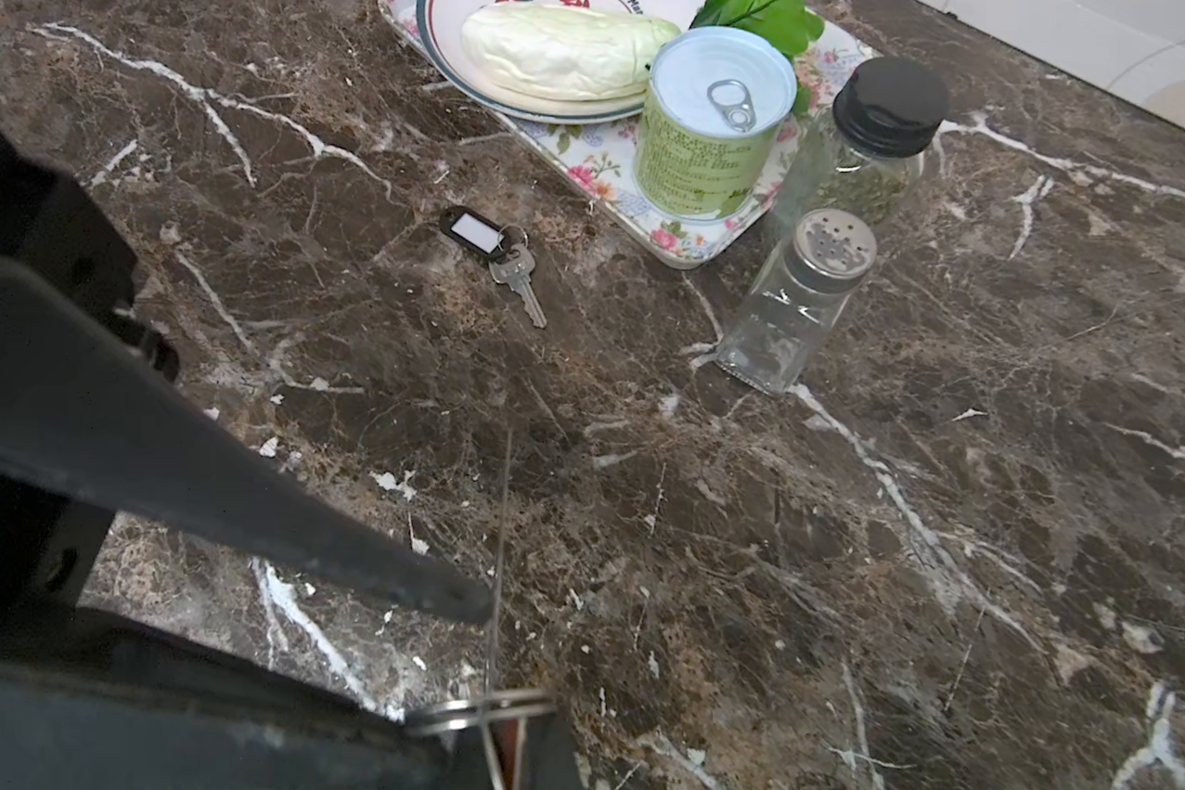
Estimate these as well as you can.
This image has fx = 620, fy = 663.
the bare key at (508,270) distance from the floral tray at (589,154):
9.5 centimeters.
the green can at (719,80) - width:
6.8 centimeters.
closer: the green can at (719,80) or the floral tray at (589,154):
The green can.
